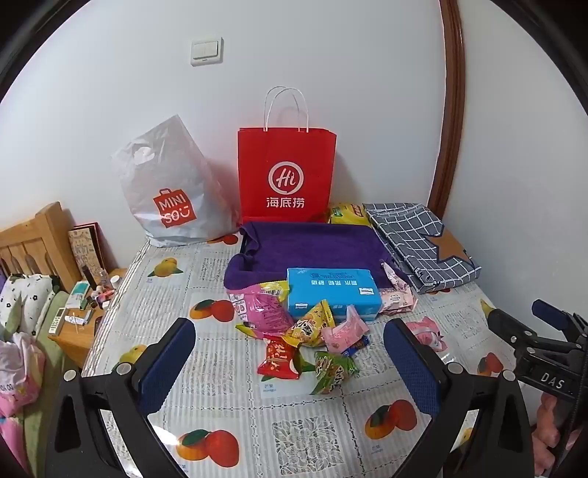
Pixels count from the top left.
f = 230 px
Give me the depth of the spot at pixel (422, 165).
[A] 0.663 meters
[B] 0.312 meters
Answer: [A] 0.663 meters
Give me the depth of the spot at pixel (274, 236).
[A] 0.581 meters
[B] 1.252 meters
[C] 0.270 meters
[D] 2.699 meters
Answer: [A] 0.581 meters
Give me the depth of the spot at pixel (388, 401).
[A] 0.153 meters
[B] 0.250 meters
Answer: [B] 0.250 meters
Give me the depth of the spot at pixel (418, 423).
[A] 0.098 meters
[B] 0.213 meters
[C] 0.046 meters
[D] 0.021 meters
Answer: [B] 0.213 meters
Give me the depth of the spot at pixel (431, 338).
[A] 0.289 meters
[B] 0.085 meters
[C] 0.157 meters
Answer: [A] 0.289 meters
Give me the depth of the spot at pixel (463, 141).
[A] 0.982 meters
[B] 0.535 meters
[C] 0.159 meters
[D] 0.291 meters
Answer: [B] 0.535 meters
